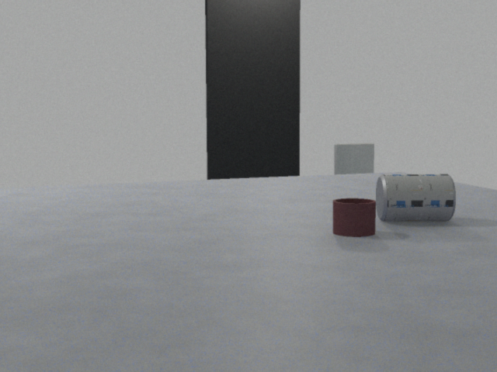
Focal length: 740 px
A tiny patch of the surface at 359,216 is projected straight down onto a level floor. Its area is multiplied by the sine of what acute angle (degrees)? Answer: 0°
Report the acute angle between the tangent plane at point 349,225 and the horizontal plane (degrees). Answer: 89°
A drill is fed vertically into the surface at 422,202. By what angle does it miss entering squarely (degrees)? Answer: 86°
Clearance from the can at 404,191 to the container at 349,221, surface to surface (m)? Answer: 0.058m
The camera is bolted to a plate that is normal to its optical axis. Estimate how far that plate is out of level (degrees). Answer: 83°
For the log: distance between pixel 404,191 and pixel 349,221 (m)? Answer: 0.141m
